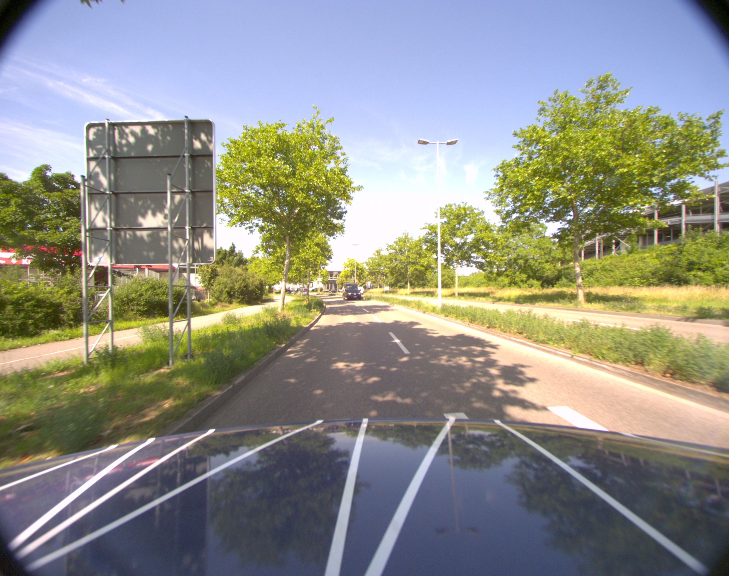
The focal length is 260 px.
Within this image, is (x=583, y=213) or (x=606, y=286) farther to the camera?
(x=606, y=286)

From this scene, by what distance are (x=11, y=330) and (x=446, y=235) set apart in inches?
1301

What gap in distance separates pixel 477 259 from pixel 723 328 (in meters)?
24.9

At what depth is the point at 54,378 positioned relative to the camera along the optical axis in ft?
15.7

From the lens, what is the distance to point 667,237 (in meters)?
70.7

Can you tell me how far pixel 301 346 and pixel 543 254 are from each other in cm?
4471

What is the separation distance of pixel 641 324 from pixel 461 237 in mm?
21054

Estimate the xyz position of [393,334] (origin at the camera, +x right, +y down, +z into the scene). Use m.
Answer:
(1.03, 1.61, 9.49)

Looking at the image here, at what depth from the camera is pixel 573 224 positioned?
1597 cm

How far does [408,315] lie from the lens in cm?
1546

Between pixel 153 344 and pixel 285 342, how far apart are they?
11.7 ft

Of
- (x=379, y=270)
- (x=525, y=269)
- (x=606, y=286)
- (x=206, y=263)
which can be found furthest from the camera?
(x=379, y=270)

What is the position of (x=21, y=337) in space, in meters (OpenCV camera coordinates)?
(-11.25, 1.54, 8.36)

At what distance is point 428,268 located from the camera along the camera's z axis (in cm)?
4542

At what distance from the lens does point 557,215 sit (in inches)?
687

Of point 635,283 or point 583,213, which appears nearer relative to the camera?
point 583,213

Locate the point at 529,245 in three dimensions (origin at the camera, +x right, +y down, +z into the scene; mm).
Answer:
(27050, -7461, 42403)

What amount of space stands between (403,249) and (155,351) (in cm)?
4202

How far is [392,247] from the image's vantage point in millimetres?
46348

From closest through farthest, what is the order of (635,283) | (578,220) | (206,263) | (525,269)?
(206,263) < (578,220) < (635,283) < (525,269)

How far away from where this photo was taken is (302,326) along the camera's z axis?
1058 centimetres

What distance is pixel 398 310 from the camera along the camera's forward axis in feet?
61.7

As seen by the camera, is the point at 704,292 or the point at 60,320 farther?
the point at 704,292
